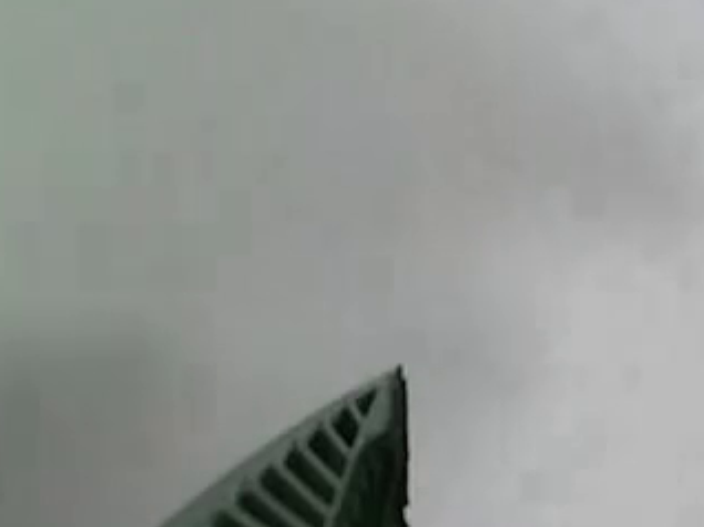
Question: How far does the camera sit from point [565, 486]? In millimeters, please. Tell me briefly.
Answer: Point [565, 486] sits about 151 mm away.

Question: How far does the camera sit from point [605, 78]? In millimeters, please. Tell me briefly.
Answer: Point [605, 78] sits about 144 mm away.

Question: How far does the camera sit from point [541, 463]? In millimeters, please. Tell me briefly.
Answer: Point [541, 463] sits about 151 mm away.

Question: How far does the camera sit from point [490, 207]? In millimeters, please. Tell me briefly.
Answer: Point [490, 207] sits about 147 mm away.

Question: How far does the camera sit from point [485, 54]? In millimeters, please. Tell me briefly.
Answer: Point [485, 54] sits about 144 mm away.

